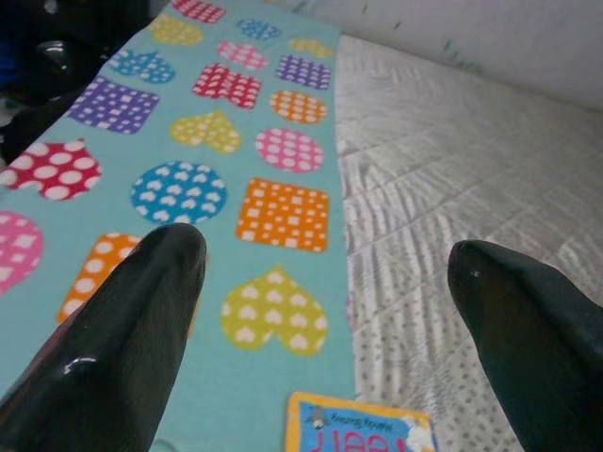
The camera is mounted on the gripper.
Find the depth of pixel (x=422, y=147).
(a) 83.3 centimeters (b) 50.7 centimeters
a
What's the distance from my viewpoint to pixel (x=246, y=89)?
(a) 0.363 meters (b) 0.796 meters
b
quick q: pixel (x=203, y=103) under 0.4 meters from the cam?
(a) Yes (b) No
b
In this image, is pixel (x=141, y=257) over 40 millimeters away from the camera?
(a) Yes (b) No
a
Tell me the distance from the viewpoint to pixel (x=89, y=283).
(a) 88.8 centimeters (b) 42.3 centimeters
b
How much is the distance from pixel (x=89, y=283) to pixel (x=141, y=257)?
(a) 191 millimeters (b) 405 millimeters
b
